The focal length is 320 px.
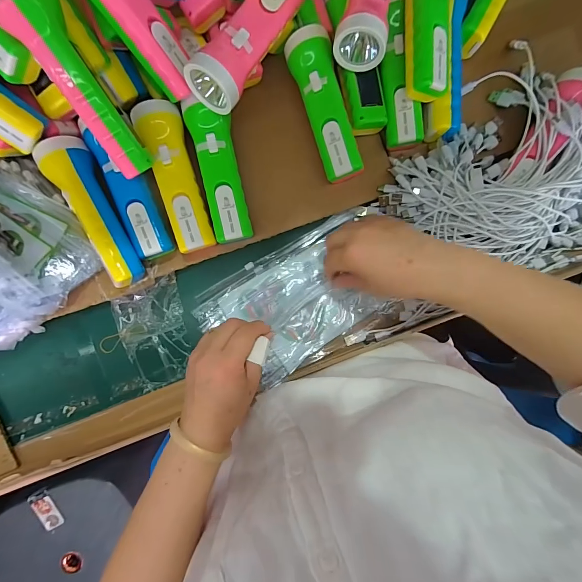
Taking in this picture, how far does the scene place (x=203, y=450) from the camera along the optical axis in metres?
0.307

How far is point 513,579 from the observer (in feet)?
0.503

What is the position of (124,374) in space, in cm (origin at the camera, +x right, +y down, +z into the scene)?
(-21.7, 10.8, 41.2)

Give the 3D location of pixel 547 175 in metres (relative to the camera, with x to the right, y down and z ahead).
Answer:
(0.302, -0.136, 0.373)

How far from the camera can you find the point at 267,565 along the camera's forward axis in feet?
0.697

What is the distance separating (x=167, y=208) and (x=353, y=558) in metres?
0.352

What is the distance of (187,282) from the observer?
0.401 m

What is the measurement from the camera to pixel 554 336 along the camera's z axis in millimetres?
290

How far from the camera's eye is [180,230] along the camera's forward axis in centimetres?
35.6

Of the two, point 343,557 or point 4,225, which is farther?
point 4,225

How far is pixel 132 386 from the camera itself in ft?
1.359

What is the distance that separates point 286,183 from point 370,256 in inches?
6.16

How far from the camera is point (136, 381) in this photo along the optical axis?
16.28 inches

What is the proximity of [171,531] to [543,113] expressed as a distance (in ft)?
1.925

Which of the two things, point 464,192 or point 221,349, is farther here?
point 464,192

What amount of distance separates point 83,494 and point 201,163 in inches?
29.14

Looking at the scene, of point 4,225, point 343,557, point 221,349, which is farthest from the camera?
point 4,225

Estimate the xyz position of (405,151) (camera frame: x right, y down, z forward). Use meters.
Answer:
(0.143, -0.174, 0.395)

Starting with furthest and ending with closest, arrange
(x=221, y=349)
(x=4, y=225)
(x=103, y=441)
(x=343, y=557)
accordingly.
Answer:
(x=103, y=441)
(x=4, y=225)
(x=221, y=349)
(x=343, y=557)

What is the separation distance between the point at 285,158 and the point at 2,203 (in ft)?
1.023

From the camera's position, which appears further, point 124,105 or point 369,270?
point 124,105

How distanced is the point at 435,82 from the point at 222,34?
22.1 cm

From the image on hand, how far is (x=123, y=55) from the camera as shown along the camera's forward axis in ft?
1.095
